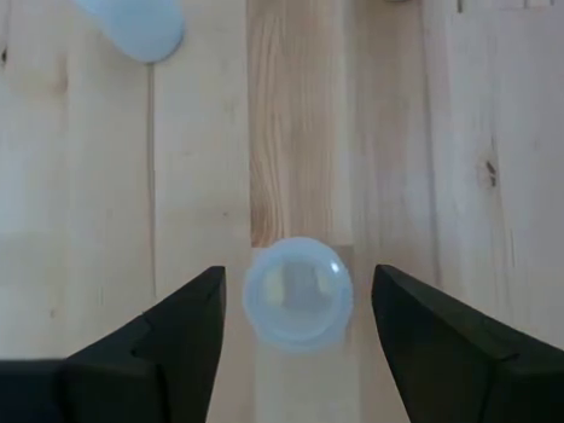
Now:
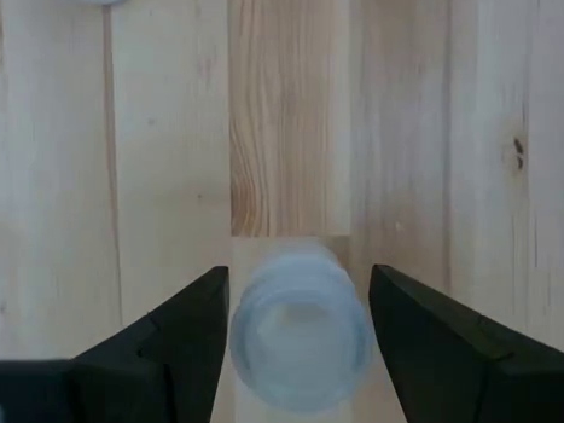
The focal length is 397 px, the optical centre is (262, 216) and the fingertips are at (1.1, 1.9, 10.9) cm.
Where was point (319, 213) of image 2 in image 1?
[326, 224]
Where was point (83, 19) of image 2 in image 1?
[133, 75]
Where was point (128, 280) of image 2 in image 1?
[162, 287]
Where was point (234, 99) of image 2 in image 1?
[253, 133]
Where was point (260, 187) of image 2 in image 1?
[275, 204]
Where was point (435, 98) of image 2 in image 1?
[418, 130]
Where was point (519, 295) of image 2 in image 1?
[502, 292]
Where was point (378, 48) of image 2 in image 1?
[370, 91]
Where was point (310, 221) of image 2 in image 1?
[318, 231]
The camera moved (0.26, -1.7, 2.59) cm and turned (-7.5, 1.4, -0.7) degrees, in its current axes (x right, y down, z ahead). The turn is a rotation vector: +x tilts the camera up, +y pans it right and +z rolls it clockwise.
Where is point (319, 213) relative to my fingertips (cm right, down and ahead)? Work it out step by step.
Match in image 1: (326, 224)
Lens distortion: small
Corrected for the turn = (326, 224) rotated by (7.5, -1.4, 0.7) degrees = (317, 173)
Parallax in y = 173 - 213 = -40 px
Pixels from centre = 173 - 216 = -43 px
Depth = (focal length * move down - pixels from centre * move ahead) / parallax = (397 * (-1.7) - (-43) * 2.59) / (-40) = (-674.9 - (-111.37)) / (-40) = -563.53 / (-40) = 14.1 cm
Right of the camera = (x - centre x) * depth / focal length = (319 - 262) * 14.1 / 397 = 2.0 cm
Down from the camera = (y - centre y) * depth / focal length = (213 - 216) * 14.1 / 397 = -0.1 cm
Offset = (right, down, depth) - fingertips = (2.0, -0.1, 14.1) - (1.1, 1.9, 10.9) = (0.9, -2.0, 3.2) cm
If I closed now, would that point be between the fingertips? no
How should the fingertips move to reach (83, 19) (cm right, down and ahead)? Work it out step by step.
Match in image 1: (133, 75)
Lens distortion: small
Corrected for the turn = (133, 75) rotated by (7.5, -1.4, 0.7) degrees = (116, 10)
Parallax in x = 116 - 83 = 33 px
Pixels from centre = 116 - 262 = -146 px
Depth = (focal length * move right - pixels from centre * move ahead) / parallax = (397 * 0.26 - (-146) * 2.59) / 33 = (103.22 - (-378.14)) / 33 = 481.36 / 33 = 14.6 cm
Right of the camera = (x - centre x) * depth / focal length = (83 - 262) * 14.6 / 397 = -6.6 cm
Down from the camera = (y - centre y) * depth / focal length = (19 - 216) * 14.6 / 397 = -7.2 cm
Offset = (right, down, depth) - fingertips = (-6.6, -7.2, 14.6) - (1.1, 1.9, 10.9) = (-7.7, -9.1, 3.7) cm
If I closed now, would that point be between the fingertips? no
